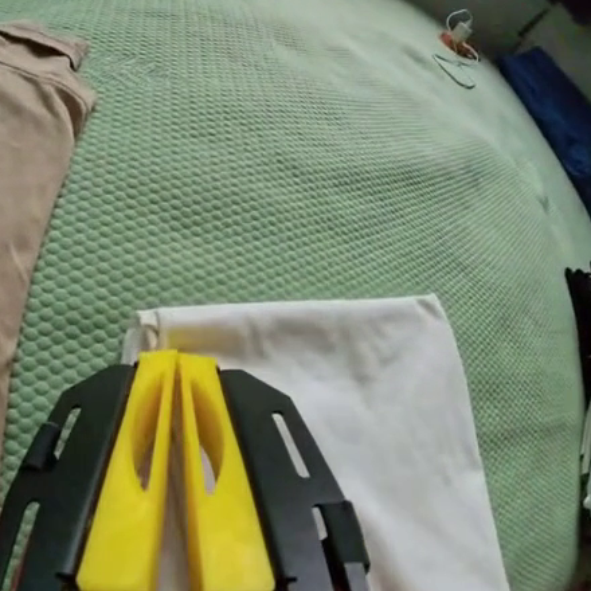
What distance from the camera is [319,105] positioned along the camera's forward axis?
1.366ft

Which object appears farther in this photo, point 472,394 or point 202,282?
point 472,394

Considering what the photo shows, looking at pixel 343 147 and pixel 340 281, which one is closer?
pixel 340 281

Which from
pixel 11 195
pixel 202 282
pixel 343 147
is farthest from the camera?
pixel 343 147

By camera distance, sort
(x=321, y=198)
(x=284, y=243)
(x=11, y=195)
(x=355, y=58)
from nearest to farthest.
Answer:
1. (x=11, y=195)
2. (x=284, y=243)
3. (x=321, y=198)
4. (x=355, y=58)

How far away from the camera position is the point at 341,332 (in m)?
0.29

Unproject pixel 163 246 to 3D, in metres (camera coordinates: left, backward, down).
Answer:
(0.083, -0.235, -0.034)

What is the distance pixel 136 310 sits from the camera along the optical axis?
0.21m

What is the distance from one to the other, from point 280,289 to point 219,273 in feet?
0.15

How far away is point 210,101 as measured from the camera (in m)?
0.32

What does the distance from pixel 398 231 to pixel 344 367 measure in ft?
0.57

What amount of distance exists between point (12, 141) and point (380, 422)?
0.32 meters

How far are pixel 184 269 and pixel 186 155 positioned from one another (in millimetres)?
101

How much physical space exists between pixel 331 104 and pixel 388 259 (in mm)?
208

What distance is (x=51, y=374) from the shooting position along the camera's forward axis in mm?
168

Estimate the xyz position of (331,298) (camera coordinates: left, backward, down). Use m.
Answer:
(-0.027, -0.296, 0.002)

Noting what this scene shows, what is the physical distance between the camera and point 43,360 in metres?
0.17

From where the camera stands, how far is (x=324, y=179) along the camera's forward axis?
0.35m

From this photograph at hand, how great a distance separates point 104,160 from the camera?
0.24 m

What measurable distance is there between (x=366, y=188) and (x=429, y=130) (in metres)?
0.27

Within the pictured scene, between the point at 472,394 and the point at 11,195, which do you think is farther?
the point at 472,394

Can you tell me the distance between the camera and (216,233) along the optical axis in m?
0.26

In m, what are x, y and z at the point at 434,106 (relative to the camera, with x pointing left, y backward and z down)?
(-0.266, -0.656, -0.345)
